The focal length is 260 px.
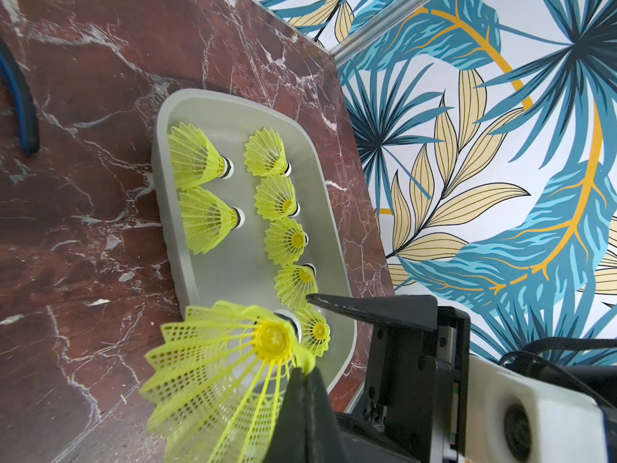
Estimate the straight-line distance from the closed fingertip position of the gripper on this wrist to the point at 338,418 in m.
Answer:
0.112

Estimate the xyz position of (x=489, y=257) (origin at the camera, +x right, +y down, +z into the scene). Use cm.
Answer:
(44.3, 5.9, 64.2)

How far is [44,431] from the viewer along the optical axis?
7.05 inches

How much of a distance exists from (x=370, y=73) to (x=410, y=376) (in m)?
0.761

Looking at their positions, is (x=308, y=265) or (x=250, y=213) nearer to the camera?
(x=250, y=213)

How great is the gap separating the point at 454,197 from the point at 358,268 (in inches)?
12.13

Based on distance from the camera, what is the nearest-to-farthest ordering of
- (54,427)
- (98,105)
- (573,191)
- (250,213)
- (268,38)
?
1. (54,427)
2. (98,105)
3. (250,213)
4. (268,38)
5. (573,191)

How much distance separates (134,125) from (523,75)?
0.727m

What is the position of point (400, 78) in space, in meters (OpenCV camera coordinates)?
(0.242, -0.379, 0.690)

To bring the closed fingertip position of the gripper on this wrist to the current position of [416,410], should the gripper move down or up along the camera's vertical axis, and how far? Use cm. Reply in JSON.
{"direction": "down", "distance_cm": 5.0}

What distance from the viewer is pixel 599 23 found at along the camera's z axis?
486mm

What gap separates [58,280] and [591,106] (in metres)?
0.844

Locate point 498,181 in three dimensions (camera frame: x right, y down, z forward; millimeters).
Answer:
(438, -107, 606)

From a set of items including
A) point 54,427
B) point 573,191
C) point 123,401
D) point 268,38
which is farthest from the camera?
point 573,191

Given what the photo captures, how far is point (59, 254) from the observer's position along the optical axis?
20.2cm

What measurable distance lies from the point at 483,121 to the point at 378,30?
1.141ft

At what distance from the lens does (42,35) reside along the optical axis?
0.220m

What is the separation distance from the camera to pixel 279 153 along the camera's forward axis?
361 mm

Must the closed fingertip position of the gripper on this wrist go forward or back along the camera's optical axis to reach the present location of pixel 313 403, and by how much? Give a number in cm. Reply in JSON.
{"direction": "back", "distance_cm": 2.1}

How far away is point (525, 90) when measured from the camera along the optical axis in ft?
1.823

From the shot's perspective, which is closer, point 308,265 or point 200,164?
point 200,164

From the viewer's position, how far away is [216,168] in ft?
0.945

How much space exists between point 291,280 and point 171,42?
0.331 m

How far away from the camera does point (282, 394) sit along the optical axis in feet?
0.405

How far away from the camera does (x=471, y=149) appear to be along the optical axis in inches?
24.67

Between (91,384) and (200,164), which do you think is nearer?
(91,384)

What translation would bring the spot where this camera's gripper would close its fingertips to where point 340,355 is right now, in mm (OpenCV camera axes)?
(48, 121, 287)
